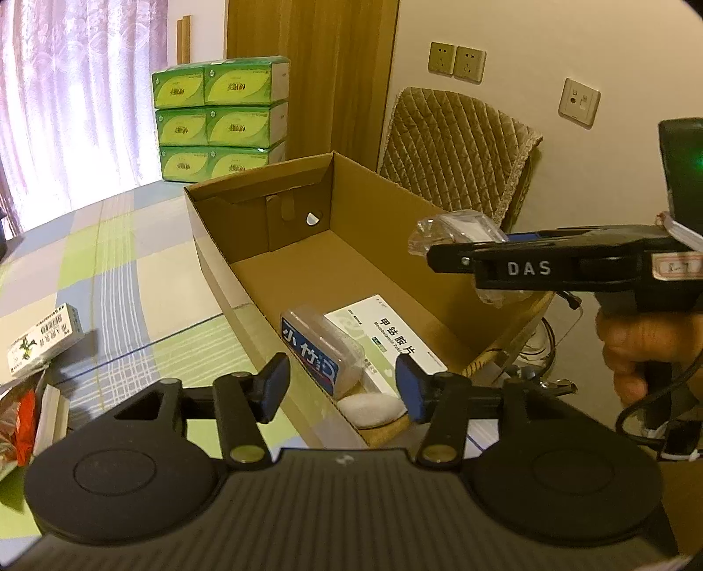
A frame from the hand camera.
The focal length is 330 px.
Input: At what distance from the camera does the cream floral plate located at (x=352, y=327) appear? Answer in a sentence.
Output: I don't see the cream floral plate anywhere in the frame.
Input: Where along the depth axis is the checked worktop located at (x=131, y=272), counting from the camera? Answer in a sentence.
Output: From the lens, the checked worktop located at (x=131, y=272) is about 39.9 cm away.
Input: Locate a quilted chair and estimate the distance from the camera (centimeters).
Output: (x=452, y=153), 72.9 cm
